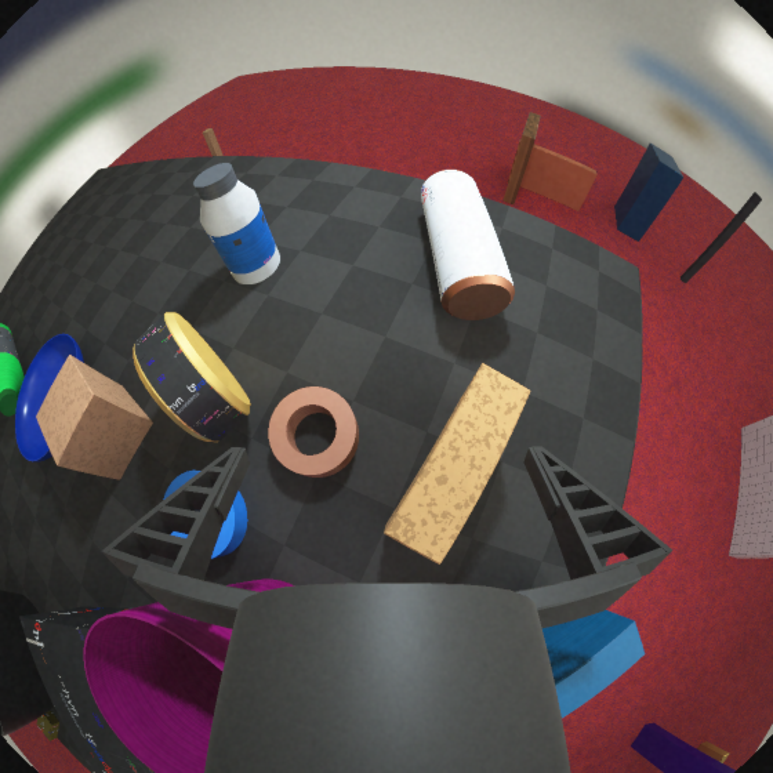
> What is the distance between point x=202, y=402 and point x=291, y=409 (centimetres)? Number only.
6.0
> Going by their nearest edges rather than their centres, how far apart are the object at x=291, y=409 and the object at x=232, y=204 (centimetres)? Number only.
12.0
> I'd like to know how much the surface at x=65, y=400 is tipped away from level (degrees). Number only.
0
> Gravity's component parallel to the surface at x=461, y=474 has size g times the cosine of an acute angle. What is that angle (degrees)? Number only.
90
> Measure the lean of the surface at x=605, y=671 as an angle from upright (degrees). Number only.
90
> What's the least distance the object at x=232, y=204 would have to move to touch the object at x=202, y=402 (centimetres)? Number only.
6.6
